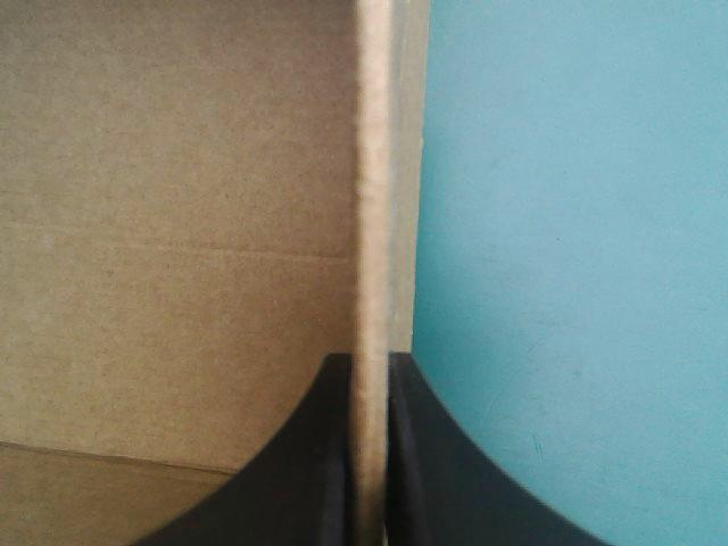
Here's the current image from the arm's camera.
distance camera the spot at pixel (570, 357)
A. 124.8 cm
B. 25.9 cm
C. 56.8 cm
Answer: B.
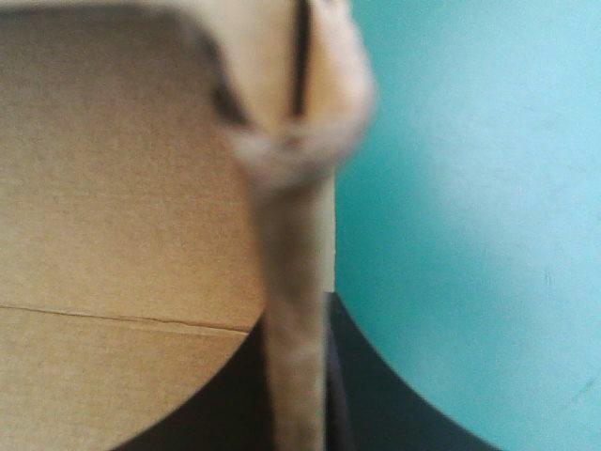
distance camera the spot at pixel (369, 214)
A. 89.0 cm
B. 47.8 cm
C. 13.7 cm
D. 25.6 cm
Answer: D.
